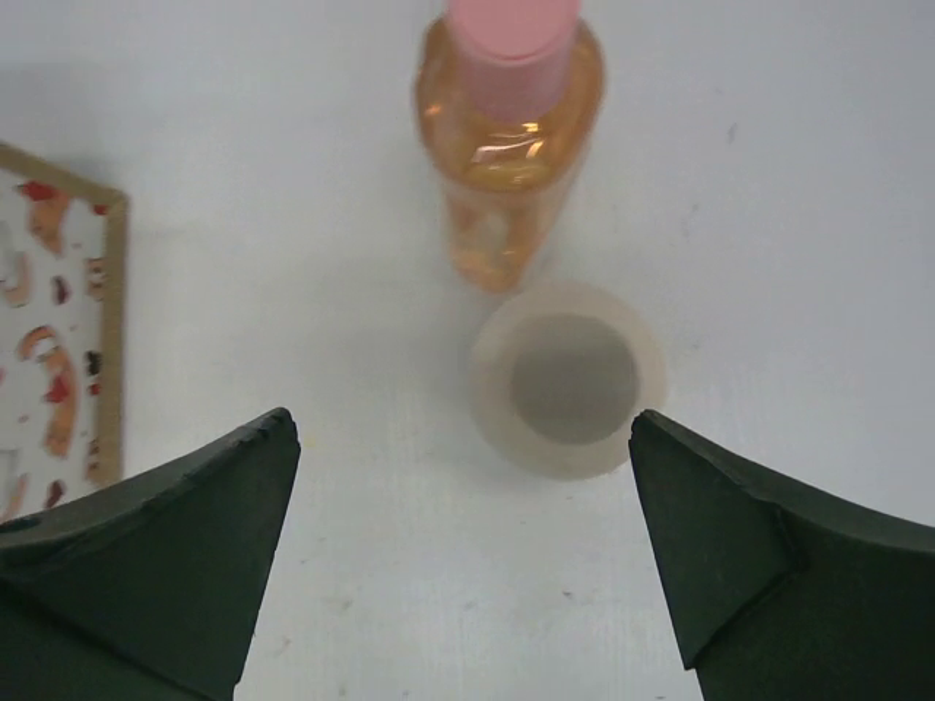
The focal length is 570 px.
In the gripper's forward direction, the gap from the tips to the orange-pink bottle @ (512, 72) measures 5.9 centimeters.
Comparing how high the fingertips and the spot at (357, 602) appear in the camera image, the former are higher.
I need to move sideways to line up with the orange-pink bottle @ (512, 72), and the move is 1.2 centimeters to the right.
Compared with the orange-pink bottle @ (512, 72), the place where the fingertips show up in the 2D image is lower.
